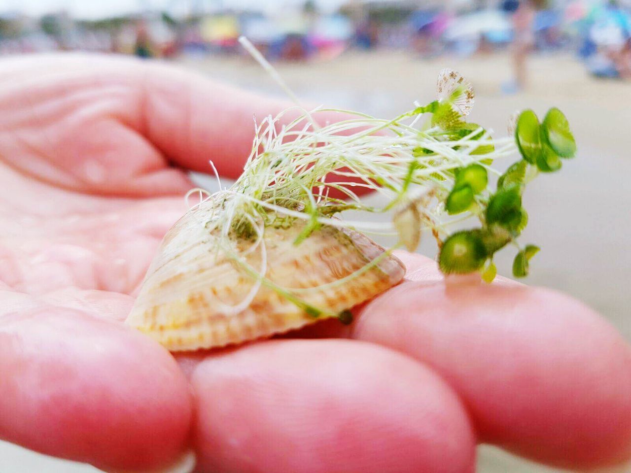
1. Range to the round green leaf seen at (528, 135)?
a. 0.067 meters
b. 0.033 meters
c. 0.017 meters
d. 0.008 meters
a
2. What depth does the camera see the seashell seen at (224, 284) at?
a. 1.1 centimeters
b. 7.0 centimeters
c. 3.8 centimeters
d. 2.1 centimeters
b
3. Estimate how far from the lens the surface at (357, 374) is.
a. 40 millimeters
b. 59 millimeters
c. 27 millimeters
b
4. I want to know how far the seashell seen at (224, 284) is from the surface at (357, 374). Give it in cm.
1.7 centimeters
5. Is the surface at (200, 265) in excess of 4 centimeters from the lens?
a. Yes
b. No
a
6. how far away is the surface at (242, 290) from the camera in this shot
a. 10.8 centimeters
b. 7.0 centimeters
b
